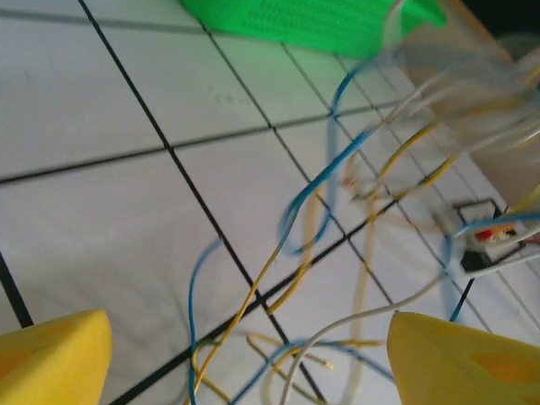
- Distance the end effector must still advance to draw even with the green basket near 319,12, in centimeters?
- 29.3 centimeters.
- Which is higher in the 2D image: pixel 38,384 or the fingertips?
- The fingertips.
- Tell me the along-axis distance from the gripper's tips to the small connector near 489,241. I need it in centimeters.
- 23.9 centimeters.
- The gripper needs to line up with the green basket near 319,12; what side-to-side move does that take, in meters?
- 0.064 meters to the right.
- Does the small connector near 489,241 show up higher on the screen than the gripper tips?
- Yes.
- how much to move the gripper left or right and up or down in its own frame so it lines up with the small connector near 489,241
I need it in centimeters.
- 24.6 centimeters to the right, then 13.0 centimeters down.
